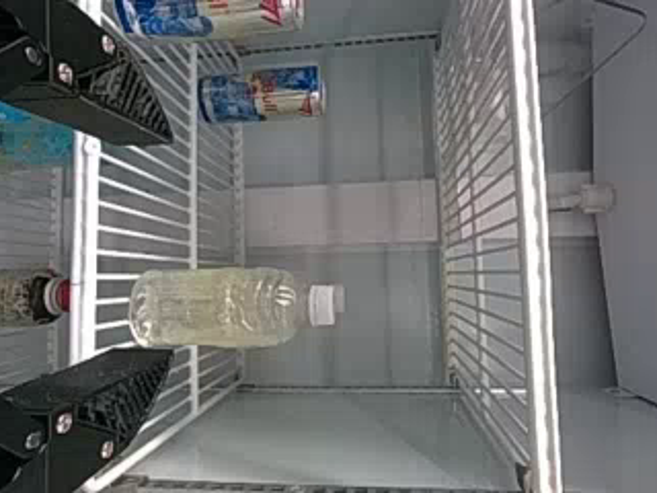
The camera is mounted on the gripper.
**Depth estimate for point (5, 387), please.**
Approx. 56.2 centimetres.

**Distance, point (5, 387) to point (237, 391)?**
Approx. 29.4 centimetres.

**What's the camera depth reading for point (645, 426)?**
Approx. 41.8 centimetres.

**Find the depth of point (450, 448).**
Approx. 37.5 centimetres.

